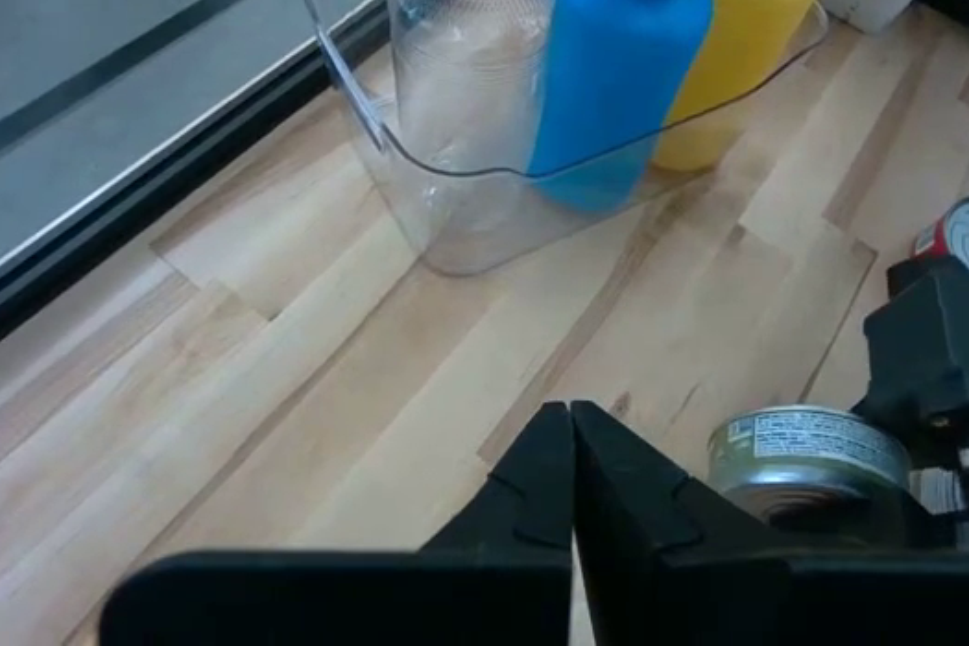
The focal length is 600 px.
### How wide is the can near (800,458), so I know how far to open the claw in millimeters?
41 mm

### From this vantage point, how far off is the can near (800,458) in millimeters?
242 mm

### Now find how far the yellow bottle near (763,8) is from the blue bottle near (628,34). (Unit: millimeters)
78 mm

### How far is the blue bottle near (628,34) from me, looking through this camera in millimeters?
260 mm

